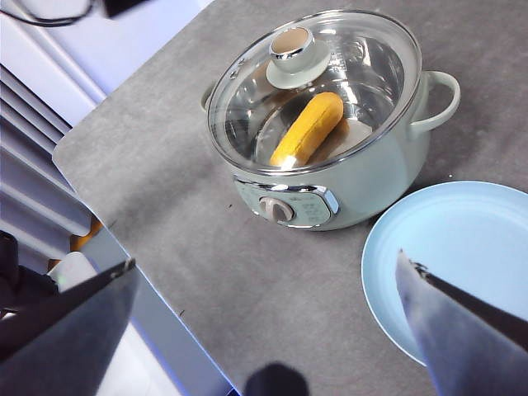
How far across, left or right, is the plate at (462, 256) from the jaws in inches? A rough figure will do. Digits only. Positive means left. -> -8
Identify the one nearer the gripper fingertips: the yellow-orange corn or the steamer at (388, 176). -> steamer
How much approach distance remains between the fingertips and the plate in inches? A rough figure will do. Digits only. -> 9
